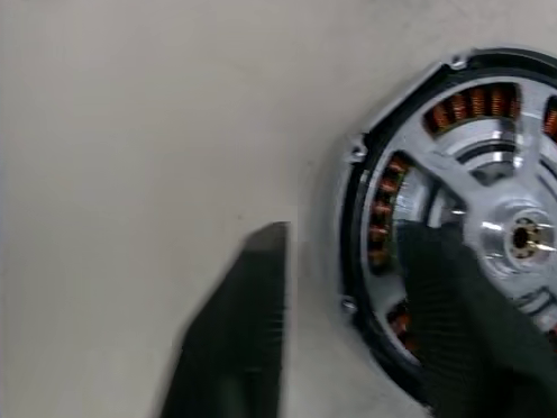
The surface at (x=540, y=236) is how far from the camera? Approximately 106 millimetres
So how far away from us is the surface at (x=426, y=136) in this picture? Approximately 105 millimetres
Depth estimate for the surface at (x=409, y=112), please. Approximately 106 millimetres
